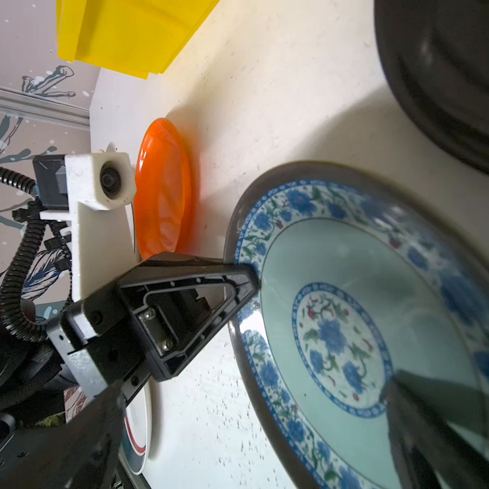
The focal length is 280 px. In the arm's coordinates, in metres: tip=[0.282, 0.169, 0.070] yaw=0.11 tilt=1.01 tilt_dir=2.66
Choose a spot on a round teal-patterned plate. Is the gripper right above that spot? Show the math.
Round teal-patterned plate: at (374, 339)
Where the gripper would land: (337, 365)
Error right in the picture ≈ 0.019 m
Error up in the picture ≈ 0.016 m
Picture right, in the arm's axes = (cos(yaw), sin(yaw)) = (cos(0.11), sin(0.11)) = (0.994, 0.110)
Picture up, in the arm's axes = (-sin(yaw), cos(yaw)) = (-0.110, 0.994)
Move = error right · picture right + error up · picture up = 0.019 · (0.994, 0.110) + 0.016 · (-0.110, 0.994) = (0.017, 0.018) m
New position = tip + move = (0.282, 0.169) + (0.017, 0.018) = (0.299, 0.187) m
Length of the move = √(0.017² + 0.018²) = 0.025 m
Lined up (within 0.02 m)? 0.025 ≥ 0.02, so no
